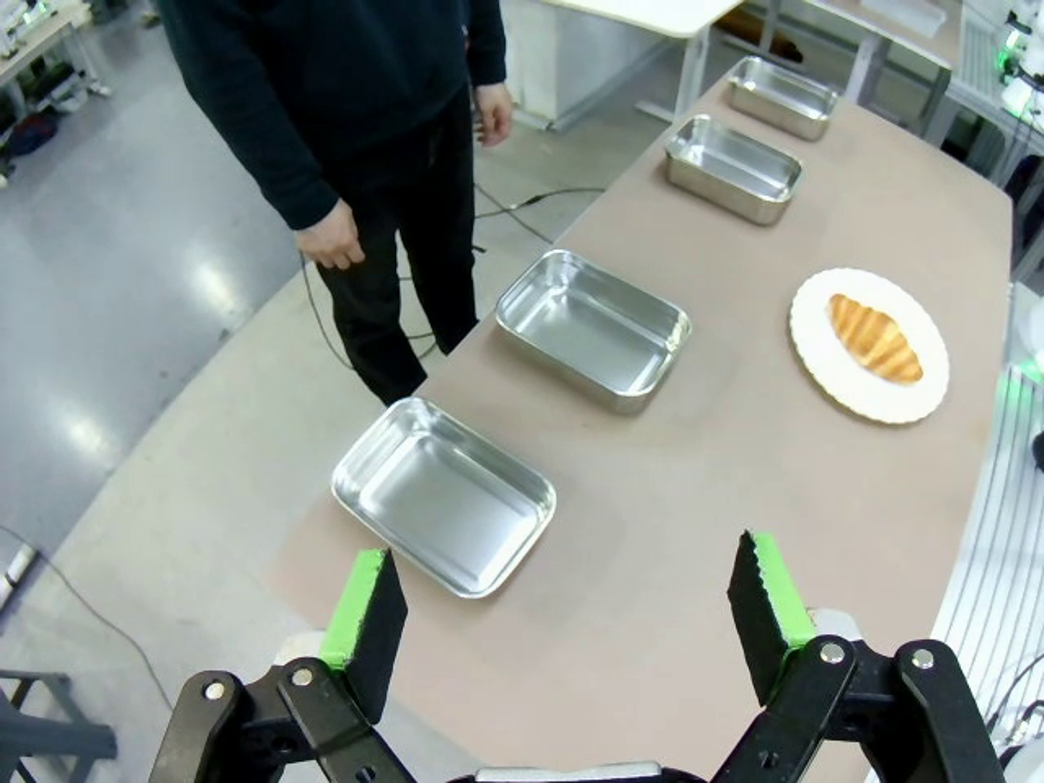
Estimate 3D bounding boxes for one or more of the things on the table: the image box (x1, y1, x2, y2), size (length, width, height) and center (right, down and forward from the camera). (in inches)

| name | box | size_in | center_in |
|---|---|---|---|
| silver metal tray | [331, 398, 556, 599] | [7.1, 5.0, 1.8] | [-2.9, 3.8, 21.2] |
| silver metal tray | [496, 250, 692, 413] | [7.3, 5.6, 2.0] | [2.8, -2.4, 24.6] |

